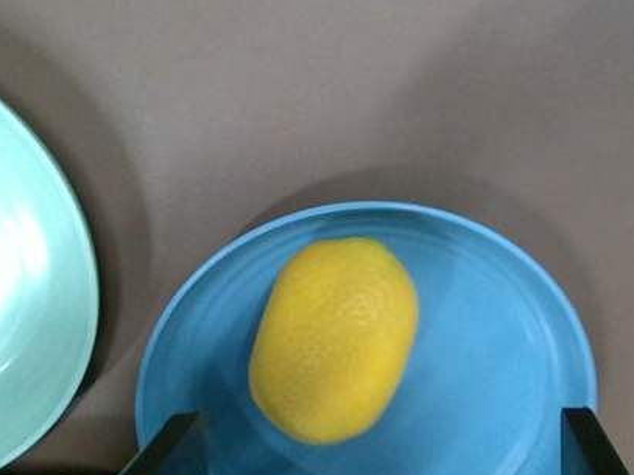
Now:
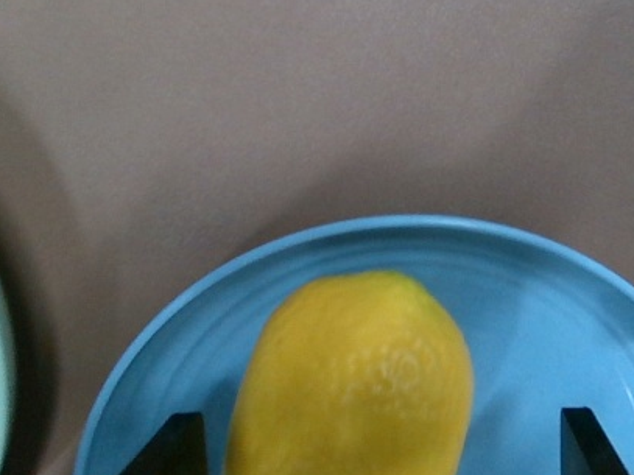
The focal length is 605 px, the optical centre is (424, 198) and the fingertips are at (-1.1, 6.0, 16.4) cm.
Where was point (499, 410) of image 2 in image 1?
[436, 338]
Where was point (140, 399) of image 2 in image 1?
[184, 323]
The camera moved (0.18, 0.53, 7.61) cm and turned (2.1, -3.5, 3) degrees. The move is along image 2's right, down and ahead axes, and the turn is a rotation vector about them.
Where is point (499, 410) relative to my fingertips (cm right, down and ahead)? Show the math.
In image 1: (436, 338)
Lens distortion: small
Corrected for the turn = (436, 338) rotated by (-2.1, 3.5, -3) degrees = (481, 360)
Shift in y = 360 - 410 = -50 px
Pixels from centre = 360 - 198 = 162 px
Depth = (focal length * move down - pixels from centre * move ahead) / shift = (605 * 0.53 - 162 * 7.61) / (-50) = (320.65 - 1232.82) / (-50) = -912.17 / (-50) = 18.2 cm
Right of the camera = (x - centre x) * depth / focal length = (499 - 424) * 18.2 / 605 = 2.3 cm
Down from the camera = (y - centre y) * depth / focal length = (410 - 198) * 18.2 / 605 = 6.4 cm
From the fingertips = (right, down, depth) - fingertips = (2.3, 6.4, 18.2) - (-1.1, 6.0, 16.4) = (3.4, 0.4, 1.8) cm
Would the fingertips close on that exact spot? no
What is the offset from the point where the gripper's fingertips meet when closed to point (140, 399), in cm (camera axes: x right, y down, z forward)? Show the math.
In image 1: (184, 323)
Lens distortion: small
Corrected for the turn = (184, 323) rotated by (-2.1, 3.5, -3) degrees = (231, 355)
Shift in x = 231 - 140 = 91 px
Pixels from centre = 231 - 424 = -193 px
Depth = (focal length * move right - pixels from centre * move ahead) / shift = (605 * 0.18 - (-193) * 7.61) / 91 = (108.9 - (-1468.73)) / 91 = 1577.63 / 91 = 17.3 cm
Right of the camera = (x - centre x) * depth / focal length = (140 - 424) * 17.3 / 605 = -8.1 cm
Down from the camera = (y - centre y) * depth / focal length = (399 - 198) * 17.3 / 605 = 5.7 cm
From the fingertips = (right, down, depth) - fingertips = (-8.1, 5.7, 17.3) - (-1.1, 6.0, 16.4) = (-7.0, -0.3, 0.9) cm
Would the fingertips close on that exact spot? no
